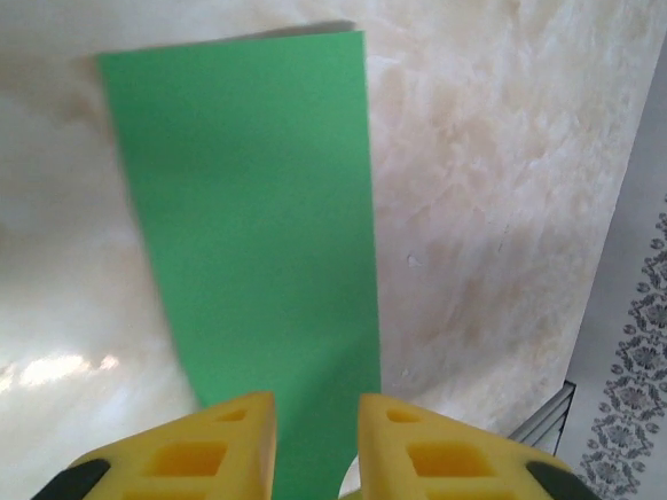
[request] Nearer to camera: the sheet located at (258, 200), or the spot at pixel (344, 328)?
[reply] The sheet located at (258, 200) is closest.
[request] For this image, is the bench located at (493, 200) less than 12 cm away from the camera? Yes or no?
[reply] No.
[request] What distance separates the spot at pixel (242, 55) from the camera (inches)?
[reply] I'd estimate 5.5 in.
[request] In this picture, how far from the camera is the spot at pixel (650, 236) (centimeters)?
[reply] Looks like 59.5 cm.
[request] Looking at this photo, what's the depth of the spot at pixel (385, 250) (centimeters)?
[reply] About 22.4 cm.
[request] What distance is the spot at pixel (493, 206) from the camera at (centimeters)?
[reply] I'd estimate 30.2 cm.
